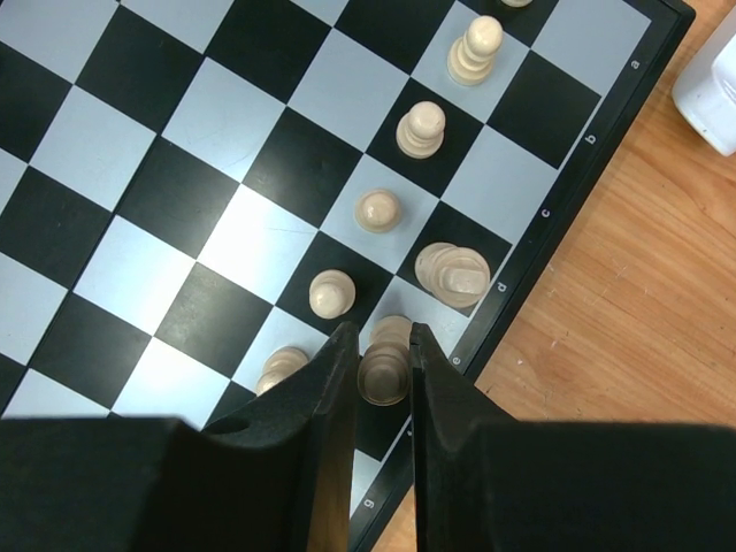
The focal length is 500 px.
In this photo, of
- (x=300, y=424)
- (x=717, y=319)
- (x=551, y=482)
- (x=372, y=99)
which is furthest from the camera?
(x=717, y=319)

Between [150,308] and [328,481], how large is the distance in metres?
0.127

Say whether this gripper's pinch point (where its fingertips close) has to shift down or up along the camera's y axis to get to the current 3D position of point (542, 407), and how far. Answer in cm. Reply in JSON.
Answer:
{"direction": "down", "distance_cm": 3.6}

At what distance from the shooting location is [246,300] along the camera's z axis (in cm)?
18.1

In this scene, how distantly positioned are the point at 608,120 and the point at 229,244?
0.474ft

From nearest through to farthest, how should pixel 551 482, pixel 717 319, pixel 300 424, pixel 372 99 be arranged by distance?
pixel 551 482, pixel 300 424, pixel 372 99, pixel 717 319

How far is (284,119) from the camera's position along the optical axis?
175 millimetres

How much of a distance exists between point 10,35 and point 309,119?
0.337 feet

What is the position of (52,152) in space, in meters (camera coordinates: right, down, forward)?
(-0.108, -0.043, 0.177)

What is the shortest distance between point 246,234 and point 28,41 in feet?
0.316

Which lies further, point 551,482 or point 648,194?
point 648,194

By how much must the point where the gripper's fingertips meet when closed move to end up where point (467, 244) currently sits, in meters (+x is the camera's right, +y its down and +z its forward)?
(0.031, -0.030, 0.029)

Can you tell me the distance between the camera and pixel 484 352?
182 mm

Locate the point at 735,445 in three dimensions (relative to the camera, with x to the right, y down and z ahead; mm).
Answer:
(24, 11, 31)

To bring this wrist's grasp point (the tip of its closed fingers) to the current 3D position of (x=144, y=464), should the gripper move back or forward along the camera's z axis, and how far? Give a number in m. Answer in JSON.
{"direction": "back", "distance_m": 0.116}

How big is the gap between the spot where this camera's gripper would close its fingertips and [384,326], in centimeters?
2.2

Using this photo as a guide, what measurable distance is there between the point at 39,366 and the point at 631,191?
233mm

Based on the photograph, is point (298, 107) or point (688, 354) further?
point (688, 354)

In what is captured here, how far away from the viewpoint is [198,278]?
180mm

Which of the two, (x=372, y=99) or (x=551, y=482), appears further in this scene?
(x=372, y=99)

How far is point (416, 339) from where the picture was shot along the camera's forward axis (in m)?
0.125

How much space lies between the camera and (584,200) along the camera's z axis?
19.2 centimetres

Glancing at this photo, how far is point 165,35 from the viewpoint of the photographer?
17.3 cm

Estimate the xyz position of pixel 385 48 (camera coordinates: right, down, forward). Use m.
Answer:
(0.007, -0.080, 0.173)

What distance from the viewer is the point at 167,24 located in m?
0.173

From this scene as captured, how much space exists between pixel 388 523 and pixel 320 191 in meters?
0.128

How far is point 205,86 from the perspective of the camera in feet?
0.572
